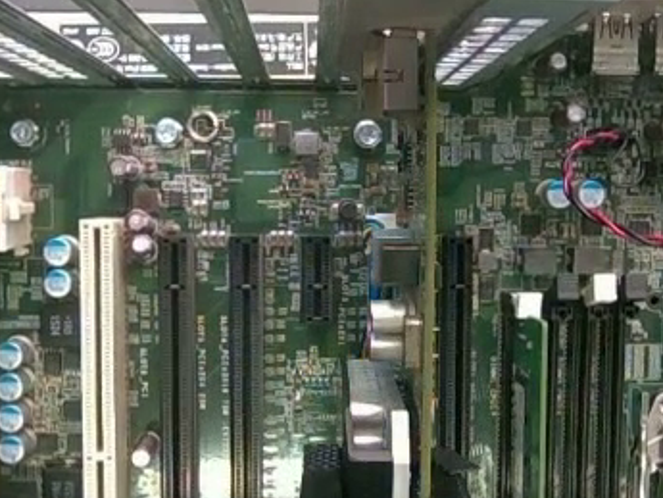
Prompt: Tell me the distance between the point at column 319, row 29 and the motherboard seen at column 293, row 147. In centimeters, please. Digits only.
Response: 7.5

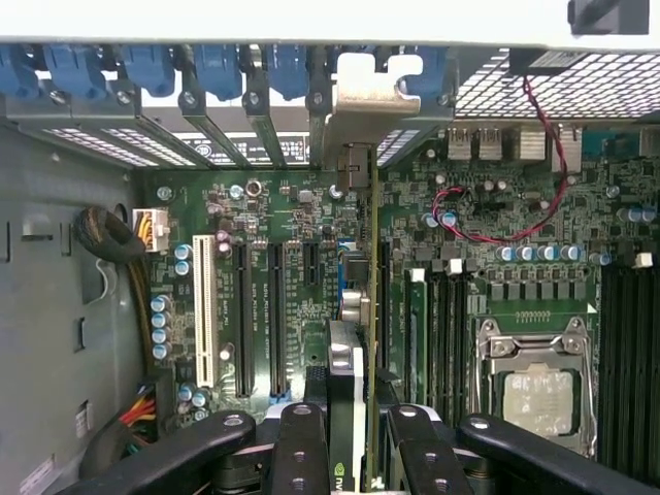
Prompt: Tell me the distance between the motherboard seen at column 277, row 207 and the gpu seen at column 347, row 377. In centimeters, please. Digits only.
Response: 13.5

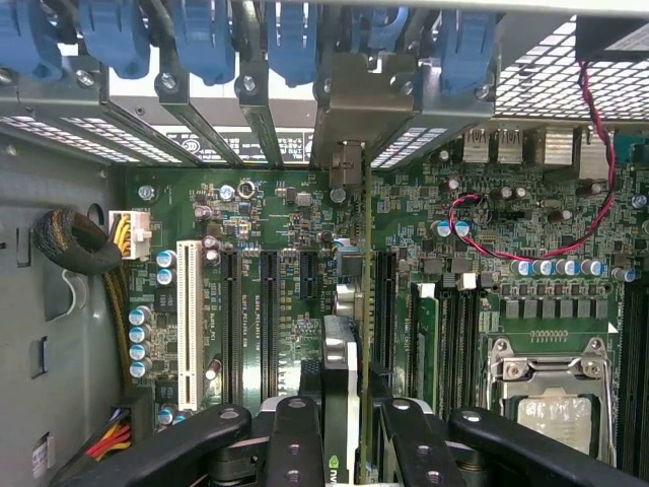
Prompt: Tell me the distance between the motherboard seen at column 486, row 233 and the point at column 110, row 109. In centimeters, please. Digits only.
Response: 18.7

